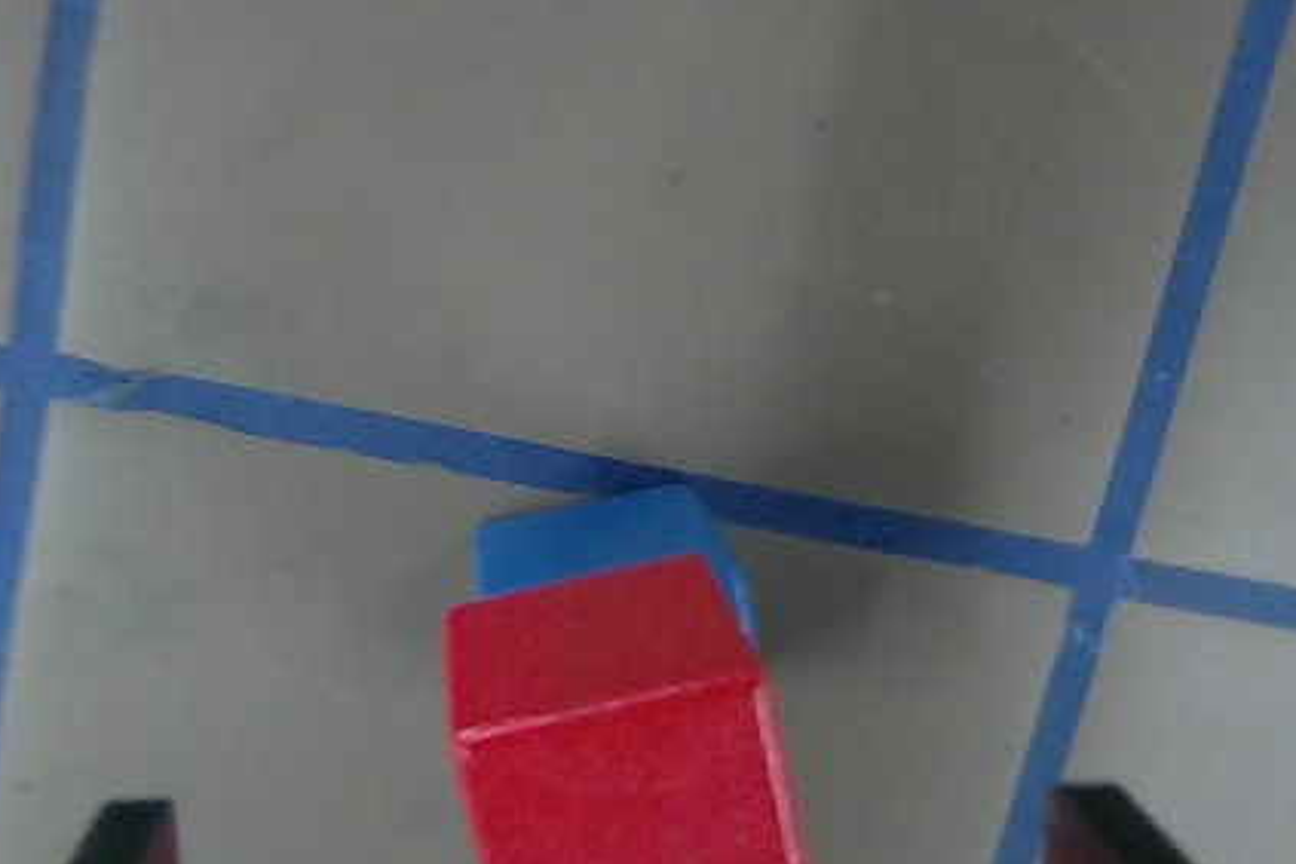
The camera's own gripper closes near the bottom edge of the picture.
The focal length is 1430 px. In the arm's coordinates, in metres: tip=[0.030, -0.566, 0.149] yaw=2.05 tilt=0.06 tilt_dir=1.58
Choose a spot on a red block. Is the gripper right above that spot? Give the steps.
Red block: pixel (617, 739)
Spot straight below the gripper: (554, 629)
Offset right in the image: about 0.007 m
Offset up in the image: about -0.010 m
Image right, in the arm's axes = (cos(yaw), sin(yaw)) = (cos(2.05), sin(2.05)) = (-0.461, 0.887)
Image up, in the arm's axes = (-sin(yaw), cos(yaw)) = (-0.887, -0.461)
Move = offset right * image right + offset up * image up = 0.007 * (-0.461, 0.887) + (-0.010) * (-0.887, -0.461) = (0.006, 0.011) m
Goal = tip + move = (0.030, -0.566) + (0.006, 0.011) = (0.036, -0.555) m
Distance to move = sqrt(0.006^2 + 0.011^2) = 0.013 m
Lined up (within 0.02 m)? 0.013 < 0.02, so yes
